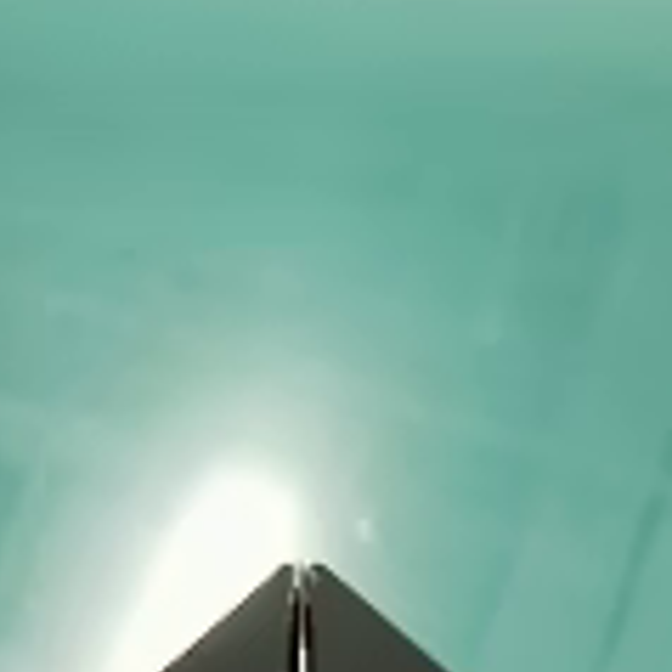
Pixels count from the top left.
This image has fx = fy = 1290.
Has the surface at x=121, y=70 got more than 86 centimeters of space between it and the camera? Write 1 for yes and 0 for no. Answer: 0
Tell me how far into the scene the surface at x=358, y=336 sits, measured from the camera. Use cm. Digits only. Answer: 40.8
Give me the range from the camera to the surface at x=465, y=640. Use cm. Digits only. Answer: 38.1
Estimate, in the real 3D scene, the distance from the surface at x=194, y=364 to the surface at x=121, y=70. Use cm. Digits only. Answer: 11.1
how far away is the surface at x=443, y=443 from the camera in this shot
Use cm. Digits only. Answer: 39.7
From the camera, how far is the surface at x=567, y=454? Use cm. Digits only. Answer: 39.0
So how far is the surface at x=138, y=635 from the surface at x=567, y=454? Use cm. Digits only. Answer: 14.1
